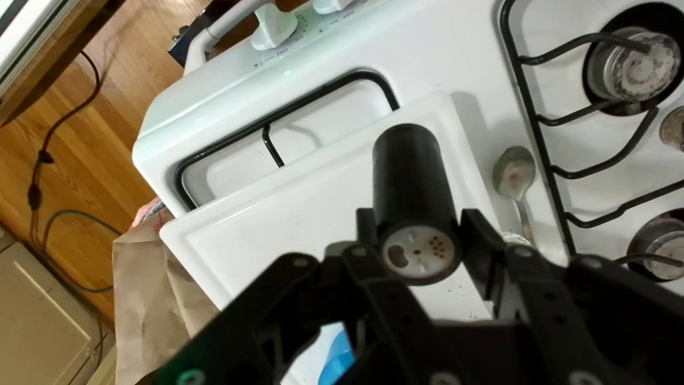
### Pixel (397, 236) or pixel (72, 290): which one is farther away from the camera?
pixel (72, 290)

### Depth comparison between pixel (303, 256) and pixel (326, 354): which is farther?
pixel (326, 354)

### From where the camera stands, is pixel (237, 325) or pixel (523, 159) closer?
pixel (237, 325)

